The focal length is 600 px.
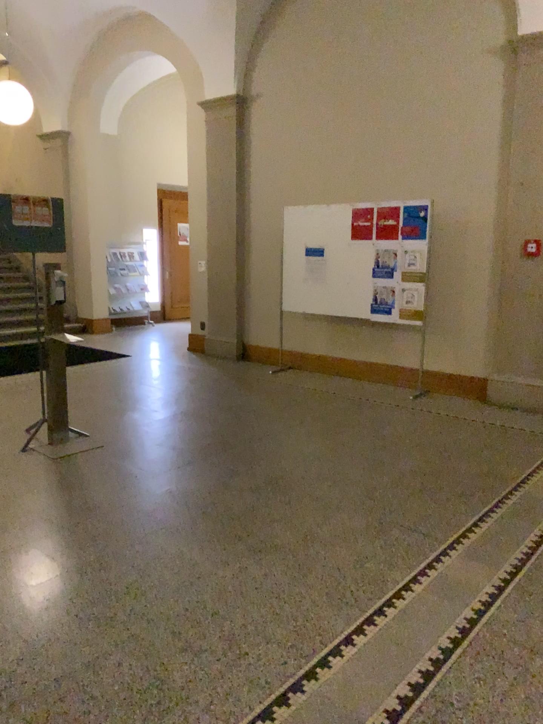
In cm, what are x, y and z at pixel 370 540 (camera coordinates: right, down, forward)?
(50, 94, 302)

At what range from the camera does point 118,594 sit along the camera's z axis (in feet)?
8.29

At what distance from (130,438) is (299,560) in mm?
2084

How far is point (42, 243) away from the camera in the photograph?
14.5 feet

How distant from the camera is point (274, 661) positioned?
2.13m

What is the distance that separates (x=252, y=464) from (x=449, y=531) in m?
1.45

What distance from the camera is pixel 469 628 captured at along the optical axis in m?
2.34

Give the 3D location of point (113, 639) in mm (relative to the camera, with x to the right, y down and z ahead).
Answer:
(-587, 1065, 2242)

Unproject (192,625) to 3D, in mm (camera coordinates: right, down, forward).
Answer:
(-303, 1053, 2332)

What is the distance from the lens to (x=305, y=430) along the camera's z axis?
478 cm

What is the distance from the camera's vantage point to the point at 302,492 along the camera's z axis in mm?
3609

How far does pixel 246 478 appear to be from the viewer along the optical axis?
382 centimetres

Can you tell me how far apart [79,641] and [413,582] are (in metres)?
1.40

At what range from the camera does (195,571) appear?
8.89ft

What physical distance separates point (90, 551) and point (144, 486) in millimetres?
801

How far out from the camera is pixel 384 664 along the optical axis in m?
2.12

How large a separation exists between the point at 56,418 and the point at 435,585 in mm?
2811
